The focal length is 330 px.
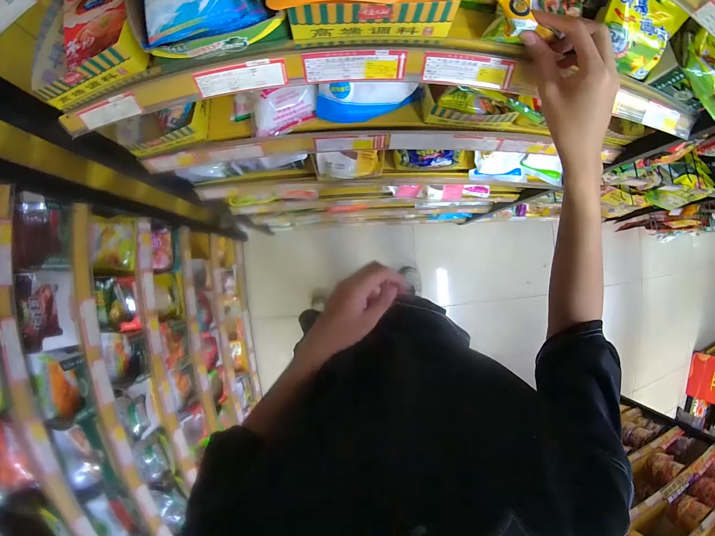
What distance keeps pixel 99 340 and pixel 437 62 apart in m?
0.684

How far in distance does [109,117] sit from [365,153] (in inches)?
17.03

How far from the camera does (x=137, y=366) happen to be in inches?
23.99

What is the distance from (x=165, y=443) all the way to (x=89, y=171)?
0.712 m

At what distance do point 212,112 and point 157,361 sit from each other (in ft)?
1.928

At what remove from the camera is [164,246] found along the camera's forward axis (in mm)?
817

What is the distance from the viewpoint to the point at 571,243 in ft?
0.965

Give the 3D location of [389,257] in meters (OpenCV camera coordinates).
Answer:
(0.145, -0.048, 1.495)

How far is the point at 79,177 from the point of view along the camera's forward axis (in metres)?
0.557

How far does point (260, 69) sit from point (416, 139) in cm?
27.0

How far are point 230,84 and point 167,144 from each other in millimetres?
206

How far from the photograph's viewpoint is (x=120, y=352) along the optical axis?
22.62 inches

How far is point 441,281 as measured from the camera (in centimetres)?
404.5

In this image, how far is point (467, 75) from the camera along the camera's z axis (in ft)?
0.883

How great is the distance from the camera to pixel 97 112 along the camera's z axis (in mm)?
248

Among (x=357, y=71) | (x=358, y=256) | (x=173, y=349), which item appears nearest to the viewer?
(x=357, y=71)

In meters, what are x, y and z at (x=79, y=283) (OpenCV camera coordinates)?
(-0.509, 0.034, 0.438)

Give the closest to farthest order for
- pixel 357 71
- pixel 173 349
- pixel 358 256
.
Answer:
1. pixel 357 71
2. pixel 173 349
3. pixel 358 256

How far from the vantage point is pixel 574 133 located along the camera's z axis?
0.717ft

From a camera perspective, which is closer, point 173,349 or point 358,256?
point 173,349

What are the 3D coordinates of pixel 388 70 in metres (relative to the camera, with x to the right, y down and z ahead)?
(0.028, -0.185, 0.268)

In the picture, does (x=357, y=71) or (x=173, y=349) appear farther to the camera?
(x=173, y=349)
